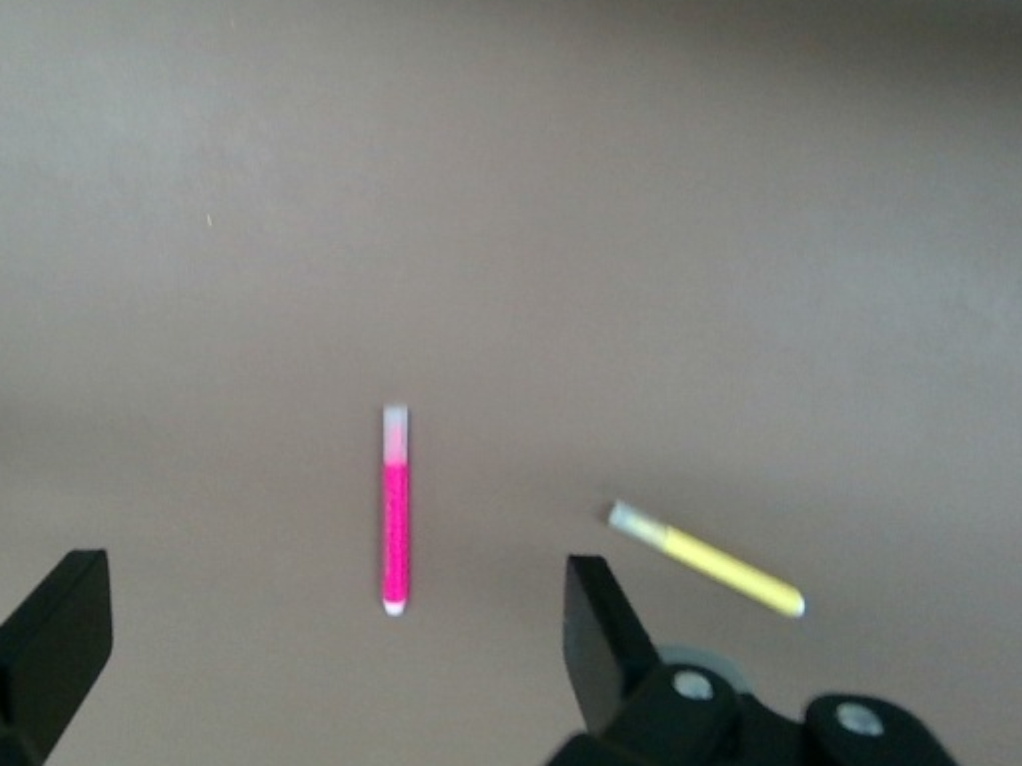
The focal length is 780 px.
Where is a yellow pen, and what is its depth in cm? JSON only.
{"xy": [629, 519], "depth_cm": 49.0}
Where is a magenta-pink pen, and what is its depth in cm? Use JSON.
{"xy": [396, 413], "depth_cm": 49.6}
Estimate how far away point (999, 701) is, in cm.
48.4
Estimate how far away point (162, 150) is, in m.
0.51
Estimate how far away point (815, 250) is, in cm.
48.7
